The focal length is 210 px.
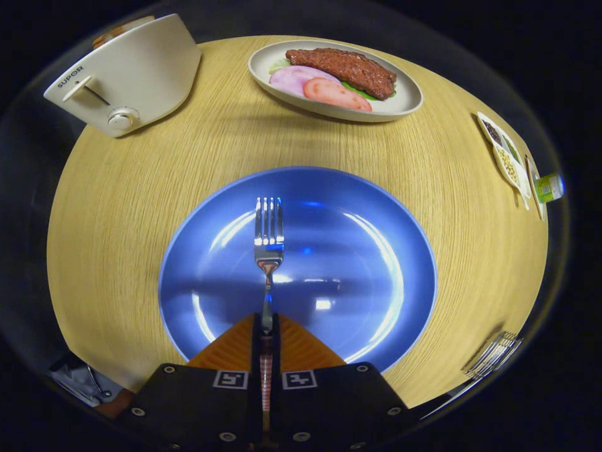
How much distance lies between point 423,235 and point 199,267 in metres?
0.175

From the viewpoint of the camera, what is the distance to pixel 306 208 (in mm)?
155

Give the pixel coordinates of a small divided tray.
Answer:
(504,157)

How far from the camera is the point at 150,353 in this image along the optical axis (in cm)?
13.9

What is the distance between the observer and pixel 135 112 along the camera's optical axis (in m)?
0.125

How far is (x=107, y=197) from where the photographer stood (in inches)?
6.20

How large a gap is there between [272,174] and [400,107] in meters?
0.185

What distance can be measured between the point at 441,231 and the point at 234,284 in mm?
201

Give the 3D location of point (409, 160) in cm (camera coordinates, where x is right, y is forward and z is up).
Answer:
(11.4, 18.0, 7.7)

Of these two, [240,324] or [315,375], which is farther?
[240,324]

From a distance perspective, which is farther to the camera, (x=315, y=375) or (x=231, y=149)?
(x=231, y=149)

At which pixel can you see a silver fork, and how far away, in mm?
(269,242), 142 mm

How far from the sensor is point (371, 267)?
0.504 ft

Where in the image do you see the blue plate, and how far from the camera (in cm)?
(363, 251), 15.5 cm

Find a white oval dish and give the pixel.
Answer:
[406, 100]

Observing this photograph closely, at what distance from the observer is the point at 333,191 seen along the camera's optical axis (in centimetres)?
14.8

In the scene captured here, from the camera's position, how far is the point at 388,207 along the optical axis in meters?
0.143

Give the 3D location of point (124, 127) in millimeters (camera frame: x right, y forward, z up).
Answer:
(-183, 134, 130)

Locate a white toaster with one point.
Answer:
(128,78)

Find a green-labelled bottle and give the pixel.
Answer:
(549, 187)

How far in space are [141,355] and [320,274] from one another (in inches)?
9.34

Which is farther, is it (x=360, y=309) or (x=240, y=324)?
(x=360, y=309)

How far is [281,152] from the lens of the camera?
0.566 ft
